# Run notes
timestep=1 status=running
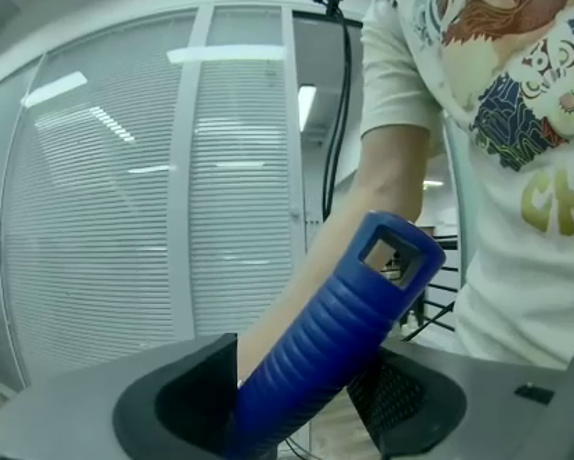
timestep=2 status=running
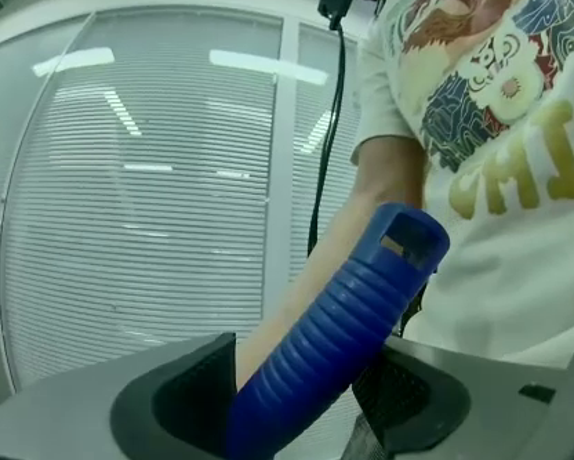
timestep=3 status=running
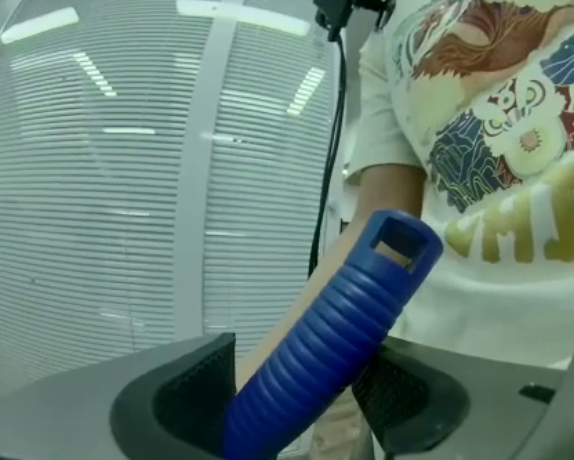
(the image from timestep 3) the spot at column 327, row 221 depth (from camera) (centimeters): 70
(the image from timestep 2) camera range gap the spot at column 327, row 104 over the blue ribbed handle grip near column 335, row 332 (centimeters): 83
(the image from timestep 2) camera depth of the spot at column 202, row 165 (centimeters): 72
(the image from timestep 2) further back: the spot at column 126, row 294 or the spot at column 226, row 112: spot at column 226, row 112
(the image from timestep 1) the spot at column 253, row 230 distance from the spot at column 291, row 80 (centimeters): 70
